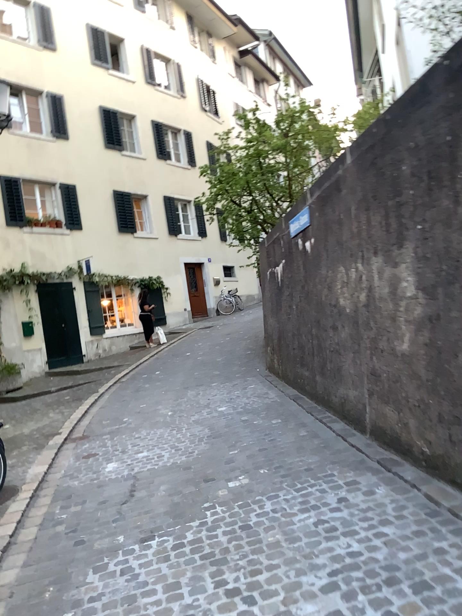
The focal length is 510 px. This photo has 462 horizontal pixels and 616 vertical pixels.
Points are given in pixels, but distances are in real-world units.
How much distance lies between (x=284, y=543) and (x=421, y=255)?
194 centimetres

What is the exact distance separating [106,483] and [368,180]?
10.6ft

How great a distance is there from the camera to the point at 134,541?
10.1 feet

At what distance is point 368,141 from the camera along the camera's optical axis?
4055mm

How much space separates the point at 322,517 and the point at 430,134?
237cm

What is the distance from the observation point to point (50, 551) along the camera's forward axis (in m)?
3.12

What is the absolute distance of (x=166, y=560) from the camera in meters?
2.78

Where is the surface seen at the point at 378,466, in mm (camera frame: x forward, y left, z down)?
(3607, -1042, 1166)

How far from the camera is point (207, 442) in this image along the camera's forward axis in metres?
4.84

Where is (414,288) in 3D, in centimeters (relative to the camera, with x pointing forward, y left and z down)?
(341, -122, -8)

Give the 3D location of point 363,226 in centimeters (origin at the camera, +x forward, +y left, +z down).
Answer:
(416, -109, -61)

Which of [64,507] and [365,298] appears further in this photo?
[365,298]

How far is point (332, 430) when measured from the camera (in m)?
4.59

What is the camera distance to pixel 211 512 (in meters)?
3.31

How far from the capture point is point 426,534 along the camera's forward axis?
2.66m

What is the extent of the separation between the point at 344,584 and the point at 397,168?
2626 mm

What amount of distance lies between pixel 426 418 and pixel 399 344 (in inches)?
21.9

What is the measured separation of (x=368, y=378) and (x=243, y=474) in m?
1.27

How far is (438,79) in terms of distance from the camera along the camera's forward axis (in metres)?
3.01
